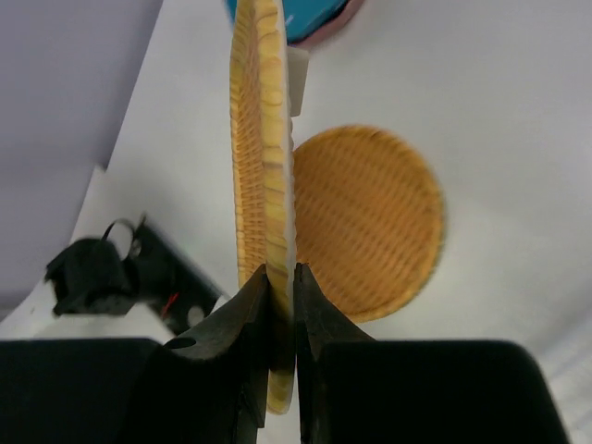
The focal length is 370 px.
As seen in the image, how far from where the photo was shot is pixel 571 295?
0.253 meters

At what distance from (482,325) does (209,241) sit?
1.073 feet

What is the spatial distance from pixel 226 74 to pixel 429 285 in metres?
0.363

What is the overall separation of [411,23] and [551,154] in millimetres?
172

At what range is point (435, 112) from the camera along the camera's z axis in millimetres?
317

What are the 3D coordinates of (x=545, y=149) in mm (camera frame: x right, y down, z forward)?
(184, -56, 269)

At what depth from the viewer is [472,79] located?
30.1 cm

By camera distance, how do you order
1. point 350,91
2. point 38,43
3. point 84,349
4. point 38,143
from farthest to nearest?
point 38,143 > point 38,43 > point 350,91 > point 84,349

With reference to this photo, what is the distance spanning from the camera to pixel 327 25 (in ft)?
1.205

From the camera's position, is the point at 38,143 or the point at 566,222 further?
the point at 38,143

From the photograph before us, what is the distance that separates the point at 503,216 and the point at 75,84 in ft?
2.027

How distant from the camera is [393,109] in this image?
0.339 meters

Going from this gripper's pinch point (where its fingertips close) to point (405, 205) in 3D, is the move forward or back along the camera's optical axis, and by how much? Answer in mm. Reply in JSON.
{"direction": "forward", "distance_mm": 157}

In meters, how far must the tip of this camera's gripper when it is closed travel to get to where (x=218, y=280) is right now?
0.329

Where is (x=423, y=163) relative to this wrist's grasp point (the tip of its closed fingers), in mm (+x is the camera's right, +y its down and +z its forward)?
(106, -68, 143)

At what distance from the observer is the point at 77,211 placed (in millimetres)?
671

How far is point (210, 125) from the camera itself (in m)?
0.488

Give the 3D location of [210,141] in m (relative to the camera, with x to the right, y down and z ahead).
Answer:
(-0.116, -0.110, 0.486)

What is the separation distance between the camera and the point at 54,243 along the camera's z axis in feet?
2.200

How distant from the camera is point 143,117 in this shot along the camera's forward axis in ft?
1.920

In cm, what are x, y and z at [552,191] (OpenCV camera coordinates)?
(18.6, -2.4, 26.4)

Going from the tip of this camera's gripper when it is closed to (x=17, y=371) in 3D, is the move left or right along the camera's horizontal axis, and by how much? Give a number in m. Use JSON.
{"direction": "left", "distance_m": 0.019}

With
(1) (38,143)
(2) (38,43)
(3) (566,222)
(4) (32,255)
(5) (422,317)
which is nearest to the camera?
(3) (566,222)

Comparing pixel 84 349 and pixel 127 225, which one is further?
pixel 127 225

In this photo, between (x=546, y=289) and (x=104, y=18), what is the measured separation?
658mm

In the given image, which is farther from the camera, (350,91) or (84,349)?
(350,91)

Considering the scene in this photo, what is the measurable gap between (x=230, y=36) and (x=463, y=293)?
41.5cm
